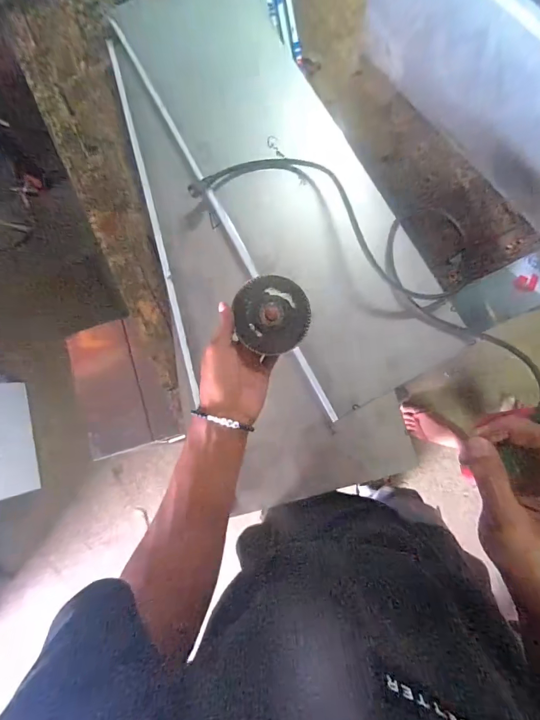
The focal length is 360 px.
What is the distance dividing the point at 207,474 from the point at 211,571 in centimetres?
9.7

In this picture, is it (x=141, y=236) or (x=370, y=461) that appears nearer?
(x=370, y=461)

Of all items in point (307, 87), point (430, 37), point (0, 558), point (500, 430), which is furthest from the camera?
point (0, 558)

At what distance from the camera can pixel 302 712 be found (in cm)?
32.4

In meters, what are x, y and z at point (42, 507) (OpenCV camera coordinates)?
(-0.901, 0.584, 1.439)

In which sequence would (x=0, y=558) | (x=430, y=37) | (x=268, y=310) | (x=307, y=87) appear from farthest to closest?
1. (x=0, y=558)
2. (x=307, y=87)
3. (x=430, y=37)
4. (x=268, y=310)

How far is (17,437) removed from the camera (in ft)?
4.532

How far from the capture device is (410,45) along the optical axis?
570 mm

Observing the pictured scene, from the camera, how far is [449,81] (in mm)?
554

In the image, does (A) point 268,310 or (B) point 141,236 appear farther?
(B) point 141,236

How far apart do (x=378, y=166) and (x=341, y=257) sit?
200mm

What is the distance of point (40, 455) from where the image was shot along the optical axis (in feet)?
4.696

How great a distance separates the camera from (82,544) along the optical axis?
140.1 cm

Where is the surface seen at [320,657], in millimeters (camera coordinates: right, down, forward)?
(49, 288, 352)

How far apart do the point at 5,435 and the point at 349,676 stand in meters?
1.465

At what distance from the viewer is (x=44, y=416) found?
1448 millimetres

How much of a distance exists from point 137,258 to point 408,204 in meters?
0.480

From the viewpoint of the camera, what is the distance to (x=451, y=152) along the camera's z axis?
622mm

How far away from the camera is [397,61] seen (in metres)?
0.604

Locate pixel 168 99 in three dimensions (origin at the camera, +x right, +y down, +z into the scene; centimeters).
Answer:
(-17.9, -45.9, 63.9)

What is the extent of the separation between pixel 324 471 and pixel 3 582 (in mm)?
1564

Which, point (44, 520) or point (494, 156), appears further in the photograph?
point (44, 520)

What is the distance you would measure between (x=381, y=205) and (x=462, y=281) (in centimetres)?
18.1
